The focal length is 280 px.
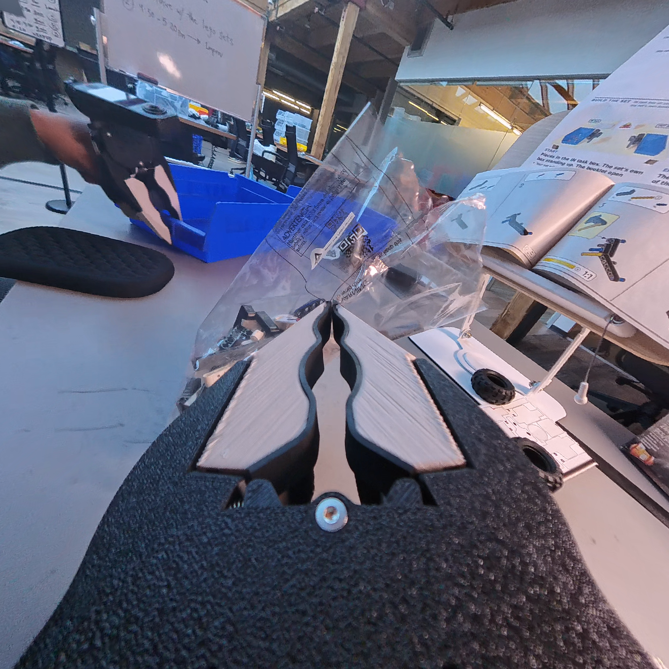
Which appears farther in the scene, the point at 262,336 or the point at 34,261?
the point at 34,261

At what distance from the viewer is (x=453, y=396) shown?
82 mm

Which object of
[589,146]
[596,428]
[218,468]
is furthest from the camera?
[596,428]

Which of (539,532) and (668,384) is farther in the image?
(668,384)

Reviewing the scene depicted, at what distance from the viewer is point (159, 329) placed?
0.305 m

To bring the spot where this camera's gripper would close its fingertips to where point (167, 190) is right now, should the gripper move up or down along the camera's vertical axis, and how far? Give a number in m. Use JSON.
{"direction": "up", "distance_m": 0.209}

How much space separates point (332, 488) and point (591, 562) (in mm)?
228

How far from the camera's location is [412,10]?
15.532 feet

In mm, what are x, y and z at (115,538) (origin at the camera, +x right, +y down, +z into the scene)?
(-40, 38, 52)

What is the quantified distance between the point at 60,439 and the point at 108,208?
51.9 centimetres

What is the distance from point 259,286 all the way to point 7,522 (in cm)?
18.2

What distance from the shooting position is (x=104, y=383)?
0.234 m

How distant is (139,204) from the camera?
1.302ft

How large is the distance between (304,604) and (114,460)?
0.210 metres

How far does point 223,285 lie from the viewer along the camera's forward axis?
0.426 metres

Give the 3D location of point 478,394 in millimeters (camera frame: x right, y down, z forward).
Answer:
(198, 82, 386)

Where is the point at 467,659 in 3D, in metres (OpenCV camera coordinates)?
(0.018, 0.043, 0.037)

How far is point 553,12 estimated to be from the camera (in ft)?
10.692

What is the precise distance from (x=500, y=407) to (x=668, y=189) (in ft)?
0.935

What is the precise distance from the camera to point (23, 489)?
16.2 cm

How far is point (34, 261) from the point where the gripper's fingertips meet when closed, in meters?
0.364

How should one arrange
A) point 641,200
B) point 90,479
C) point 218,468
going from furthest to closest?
point 641,200
point 90,479
point 218,468

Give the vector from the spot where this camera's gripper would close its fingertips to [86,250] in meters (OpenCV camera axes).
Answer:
(-0.311, -0.091, 0.200)

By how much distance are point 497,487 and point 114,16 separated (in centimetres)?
273.3

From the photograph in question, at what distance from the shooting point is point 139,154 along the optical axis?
15.12 inches

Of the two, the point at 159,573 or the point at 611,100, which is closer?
the point at 159,573

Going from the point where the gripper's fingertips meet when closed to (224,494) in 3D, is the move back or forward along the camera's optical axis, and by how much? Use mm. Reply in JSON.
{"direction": "back", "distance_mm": 94}
